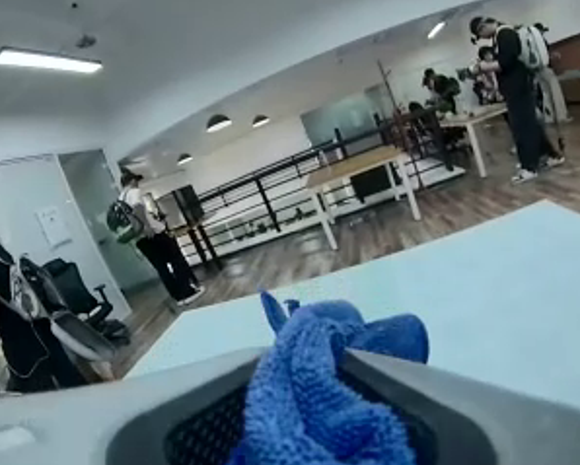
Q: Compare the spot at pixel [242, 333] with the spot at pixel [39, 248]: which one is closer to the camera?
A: the spot at pixel [242, 333]
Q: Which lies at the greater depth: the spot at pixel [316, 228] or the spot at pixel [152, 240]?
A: the spot at pixel [316, 228]
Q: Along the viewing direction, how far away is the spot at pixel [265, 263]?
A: roughly 3.46 meters
